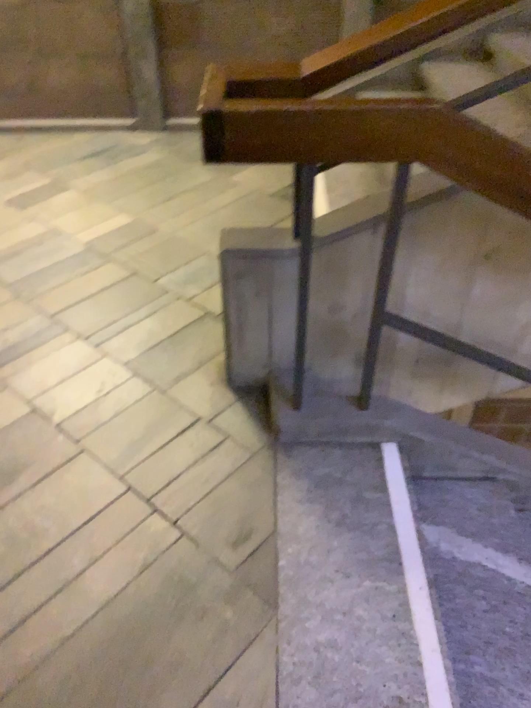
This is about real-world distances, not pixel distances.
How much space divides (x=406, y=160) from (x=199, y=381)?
3.21ft

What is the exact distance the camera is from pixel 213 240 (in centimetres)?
262

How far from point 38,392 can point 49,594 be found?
72cm

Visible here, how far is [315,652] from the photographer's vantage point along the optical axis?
1258mm

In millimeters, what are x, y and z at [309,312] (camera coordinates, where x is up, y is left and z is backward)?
(98, -131, -1708)

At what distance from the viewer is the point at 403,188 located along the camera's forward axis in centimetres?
154

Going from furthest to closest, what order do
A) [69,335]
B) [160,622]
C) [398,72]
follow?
[398,72]
[69,335]
[160,622]

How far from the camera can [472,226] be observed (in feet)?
5.00

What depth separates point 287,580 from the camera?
139 cm

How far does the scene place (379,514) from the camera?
1527 millimetres

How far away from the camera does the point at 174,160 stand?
11.0 feet

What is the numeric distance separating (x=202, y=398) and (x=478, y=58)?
8.01 ft

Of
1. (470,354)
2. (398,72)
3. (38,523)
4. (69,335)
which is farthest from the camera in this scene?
(398,72)

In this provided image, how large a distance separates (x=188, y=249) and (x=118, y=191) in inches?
29.1

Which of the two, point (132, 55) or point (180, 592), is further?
point (132, 55)

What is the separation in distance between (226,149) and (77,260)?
1.53 metres

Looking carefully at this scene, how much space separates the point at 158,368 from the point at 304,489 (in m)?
0.68

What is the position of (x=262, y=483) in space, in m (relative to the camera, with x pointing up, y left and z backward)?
(-0.37, 0.00, -1.61)

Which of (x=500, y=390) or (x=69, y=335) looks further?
(x=69, y=335)

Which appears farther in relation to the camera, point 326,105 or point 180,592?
point 180,592

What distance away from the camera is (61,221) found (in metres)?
2.82

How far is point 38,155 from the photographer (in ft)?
11.5

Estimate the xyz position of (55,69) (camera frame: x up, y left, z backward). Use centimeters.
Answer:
(163, 123, -347)
